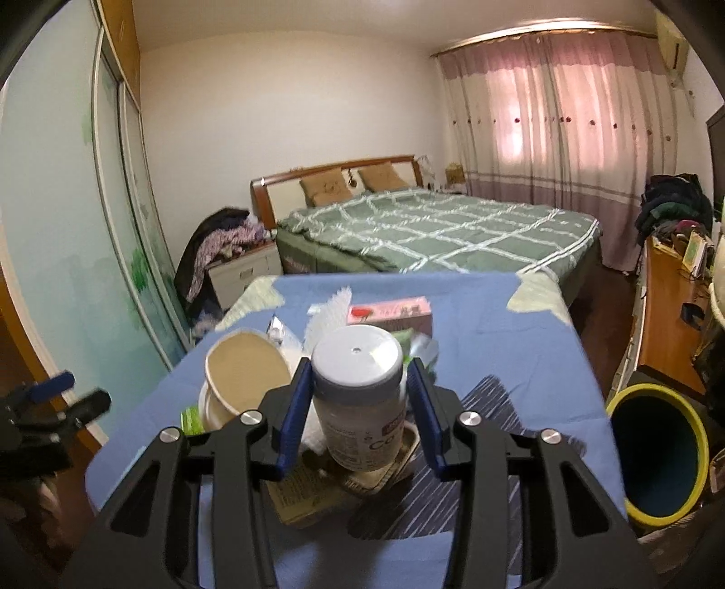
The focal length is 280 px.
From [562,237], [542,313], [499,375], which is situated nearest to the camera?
[499,375]

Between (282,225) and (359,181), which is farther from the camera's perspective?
(359,181)

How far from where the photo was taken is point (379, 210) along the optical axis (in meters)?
2.244

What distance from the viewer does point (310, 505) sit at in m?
0.163

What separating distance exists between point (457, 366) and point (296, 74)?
2.891 meters

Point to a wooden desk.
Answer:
(671, 317)

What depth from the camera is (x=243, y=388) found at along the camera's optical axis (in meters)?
0.173

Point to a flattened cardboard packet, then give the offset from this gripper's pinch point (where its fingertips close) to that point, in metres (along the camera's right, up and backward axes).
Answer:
[313, 494], offset (-0.036, -0.114, -0.042)

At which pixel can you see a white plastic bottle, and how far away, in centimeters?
[358,394], 10.0 centimeters

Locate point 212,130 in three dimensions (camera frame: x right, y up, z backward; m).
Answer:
(-1.256, 1.429, -1.824)

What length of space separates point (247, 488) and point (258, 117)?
269.7 centimetres

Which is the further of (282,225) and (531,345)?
(282,225)

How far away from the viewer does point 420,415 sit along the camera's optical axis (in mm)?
88

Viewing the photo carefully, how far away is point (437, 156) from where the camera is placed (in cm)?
313.5

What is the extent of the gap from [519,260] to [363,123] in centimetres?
235.6

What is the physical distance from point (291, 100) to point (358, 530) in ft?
9.393

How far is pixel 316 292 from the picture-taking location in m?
0.536

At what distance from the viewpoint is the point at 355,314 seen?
14.83 inches

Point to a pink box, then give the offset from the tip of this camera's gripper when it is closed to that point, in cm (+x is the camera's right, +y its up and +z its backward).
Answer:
(390, 313), offset (4.0, 1.5, -24.2)

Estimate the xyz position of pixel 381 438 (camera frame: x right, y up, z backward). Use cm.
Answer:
(1.0, -6.5, -11.7)

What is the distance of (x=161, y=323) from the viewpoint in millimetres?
1231
